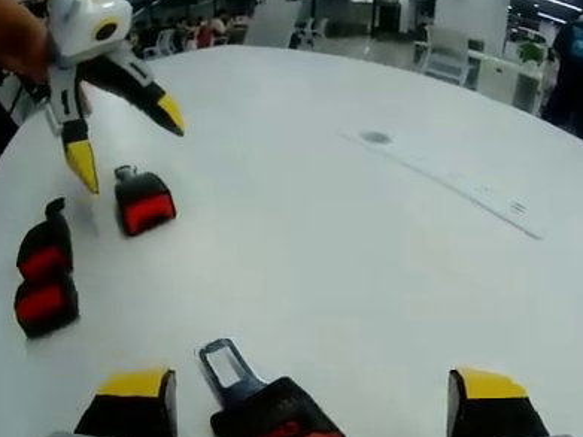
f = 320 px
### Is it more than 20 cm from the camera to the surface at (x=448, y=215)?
Yes

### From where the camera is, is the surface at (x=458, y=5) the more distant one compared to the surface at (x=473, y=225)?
Yes

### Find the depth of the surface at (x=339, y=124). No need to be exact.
49 cm

